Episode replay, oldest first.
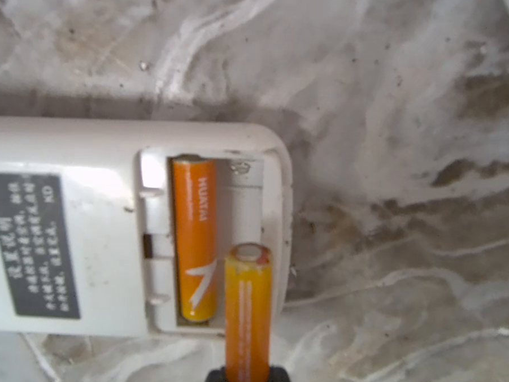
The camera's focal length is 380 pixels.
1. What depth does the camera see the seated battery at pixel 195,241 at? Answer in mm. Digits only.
90
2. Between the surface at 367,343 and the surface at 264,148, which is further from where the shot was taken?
surface at 367,343
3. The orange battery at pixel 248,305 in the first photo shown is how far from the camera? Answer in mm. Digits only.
82
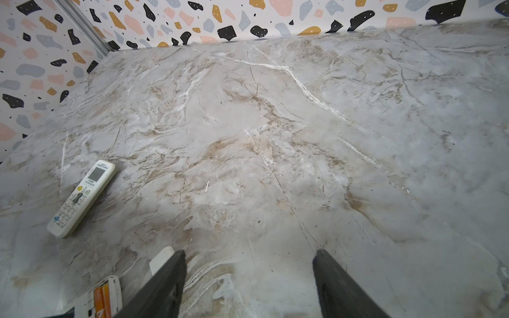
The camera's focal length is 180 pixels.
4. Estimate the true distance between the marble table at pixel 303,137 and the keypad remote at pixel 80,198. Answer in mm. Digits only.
395
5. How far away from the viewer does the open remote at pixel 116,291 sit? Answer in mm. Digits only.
233
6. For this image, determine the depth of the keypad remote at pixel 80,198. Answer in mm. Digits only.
312
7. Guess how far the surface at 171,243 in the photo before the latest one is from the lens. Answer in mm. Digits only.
91
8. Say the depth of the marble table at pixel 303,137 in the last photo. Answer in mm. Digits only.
294
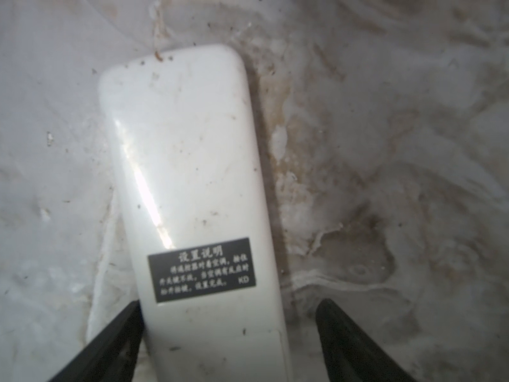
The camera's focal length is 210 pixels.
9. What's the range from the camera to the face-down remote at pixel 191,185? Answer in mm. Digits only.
73
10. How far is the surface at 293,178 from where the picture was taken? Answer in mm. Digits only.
95
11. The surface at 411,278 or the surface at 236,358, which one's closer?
surface at 236,358
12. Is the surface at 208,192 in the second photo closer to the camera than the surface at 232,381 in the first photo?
no
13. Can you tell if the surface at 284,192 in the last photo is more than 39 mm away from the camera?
yes
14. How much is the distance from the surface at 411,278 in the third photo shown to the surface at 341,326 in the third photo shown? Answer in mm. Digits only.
47
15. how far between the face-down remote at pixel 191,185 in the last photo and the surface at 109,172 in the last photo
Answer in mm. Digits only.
43
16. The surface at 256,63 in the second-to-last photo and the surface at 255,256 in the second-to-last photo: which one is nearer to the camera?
surface at 255,256 in the second-to-last photo
